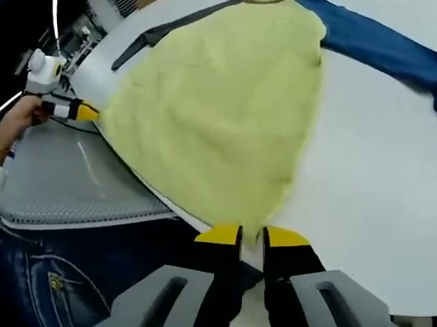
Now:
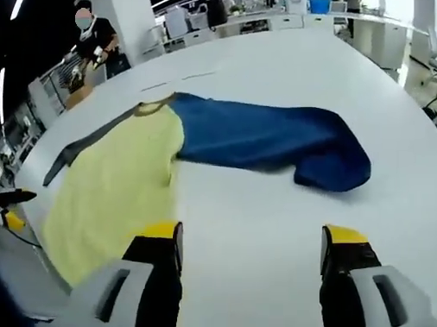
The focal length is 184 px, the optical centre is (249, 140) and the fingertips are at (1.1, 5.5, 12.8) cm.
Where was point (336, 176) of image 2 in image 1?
out of view
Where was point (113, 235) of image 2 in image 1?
[228, 108]
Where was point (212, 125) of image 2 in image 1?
[354, 29]
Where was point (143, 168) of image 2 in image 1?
[272, 48]
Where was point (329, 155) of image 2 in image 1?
out of view
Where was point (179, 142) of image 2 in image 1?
[322, 31]
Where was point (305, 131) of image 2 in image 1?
out of view
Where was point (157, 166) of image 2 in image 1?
[298, 47]
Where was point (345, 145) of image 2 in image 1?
out of view
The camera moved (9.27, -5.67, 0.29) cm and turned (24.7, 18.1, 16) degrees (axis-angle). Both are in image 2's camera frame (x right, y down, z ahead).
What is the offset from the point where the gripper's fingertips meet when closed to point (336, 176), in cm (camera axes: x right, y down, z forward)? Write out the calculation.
Match in image 1: out of view, so can't triangulate
Depth by eye ≈ 16.2 cm
Right of the camera ≈ 8.5 cm
Down from the camera ≈ 3.5 cm
From the fingertips = (right, down, depth) − fingertips = (8.5, 3.5, 16.2) − (1.1, 5.5, 12.8) = (7.4, -2.0, 3.4) cm
If I closed now, would that point be between the fingertips? no
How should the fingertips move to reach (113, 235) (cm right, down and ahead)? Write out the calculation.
Match in image 1: (228, 108)
Lens distortion: too large to triangulate
Depth by eye ≈ 15.1 cm
Right of the camera ≈ -16.1 cm
Down from the camera ≈ 11.3 cm
From the fingertips = (right, down, depth) − fingertips = (-16.1, 11.3, 15.1) − (1.1, 5.5, 12.8) = (-17.2, 5.8, 2.3) cm
If I closed now, would that point be between the fingertips? no
